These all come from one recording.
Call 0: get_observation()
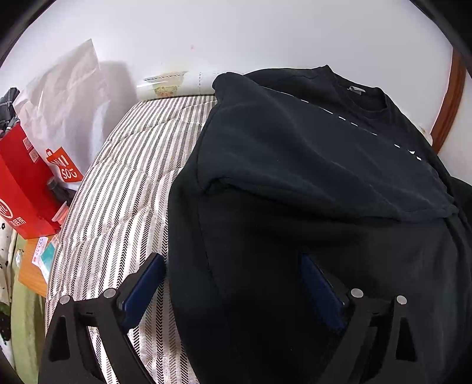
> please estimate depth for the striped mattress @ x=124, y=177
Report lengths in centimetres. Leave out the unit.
16
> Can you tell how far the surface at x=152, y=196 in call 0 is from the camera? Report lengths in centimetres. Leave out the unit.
15
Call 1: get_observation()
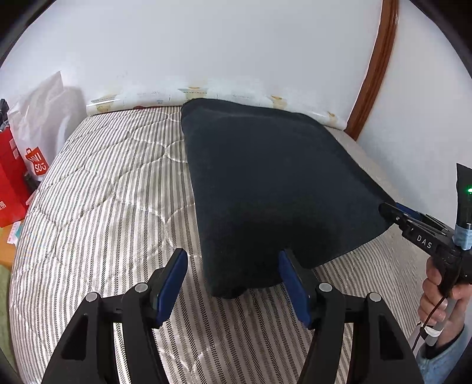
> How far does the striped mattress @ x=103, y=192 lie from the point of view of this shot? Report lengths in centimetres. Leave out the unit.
21
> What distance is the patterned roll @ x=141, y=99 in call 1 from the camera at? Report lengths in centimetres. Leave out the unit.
40
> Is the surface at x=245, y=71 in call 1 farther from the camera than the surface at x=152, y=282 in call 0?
Yes
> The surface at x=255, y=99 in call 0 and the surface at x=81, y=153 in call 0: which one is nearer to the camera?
surface at x=255, y=99 in call 0
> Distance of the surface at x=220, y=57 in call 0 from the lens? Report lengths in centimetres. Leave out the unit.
24
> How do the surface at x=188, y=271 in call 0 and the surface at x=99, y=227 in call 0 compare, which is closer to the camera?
surface at x=188, y=271 in call 0
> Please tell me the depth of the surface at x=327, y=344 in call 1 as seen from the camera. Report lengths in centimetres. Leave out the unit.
4
